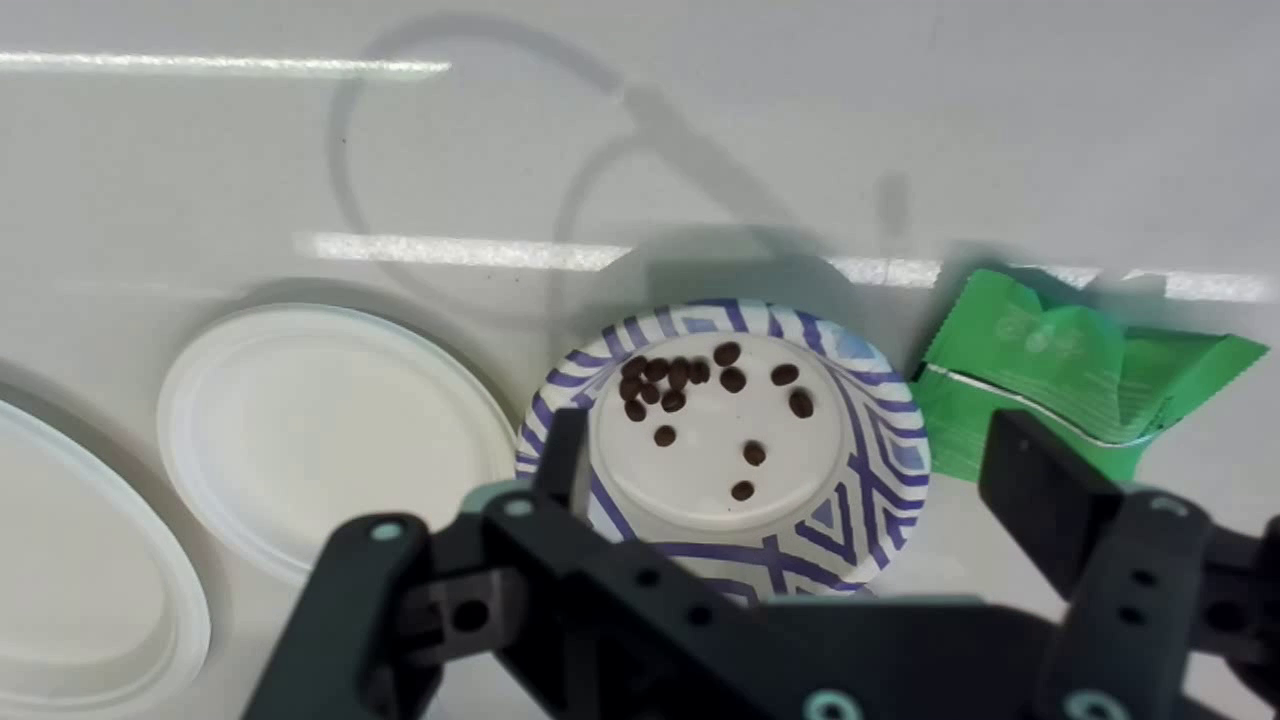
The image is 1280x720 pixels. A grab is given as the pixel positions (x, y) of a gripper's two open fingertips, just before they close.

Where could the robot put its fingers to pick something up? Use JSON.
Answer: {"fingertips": [[817, 421], [941, 411]]}

